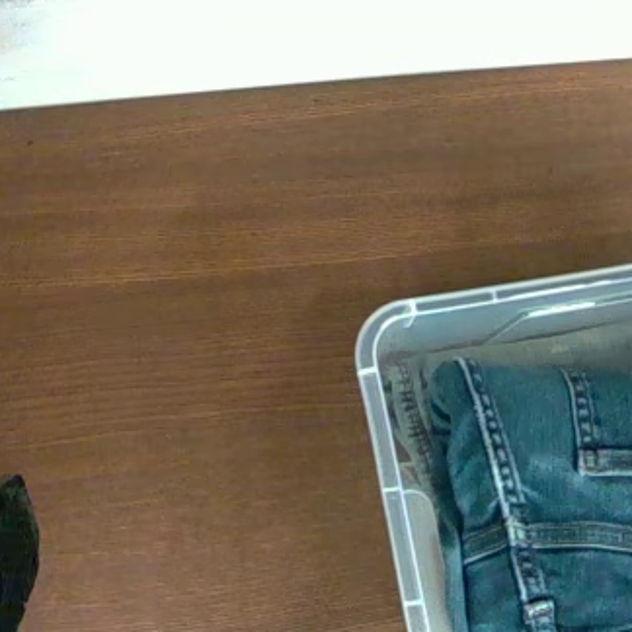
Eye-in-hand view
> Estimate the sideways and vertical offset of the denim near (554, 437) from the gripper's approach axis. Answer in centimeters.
You'd move 10.8 cm right and 14.8 cm down.
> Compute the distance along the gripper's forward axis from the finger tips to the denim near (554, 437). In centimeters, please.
Close to 19.3 cm.
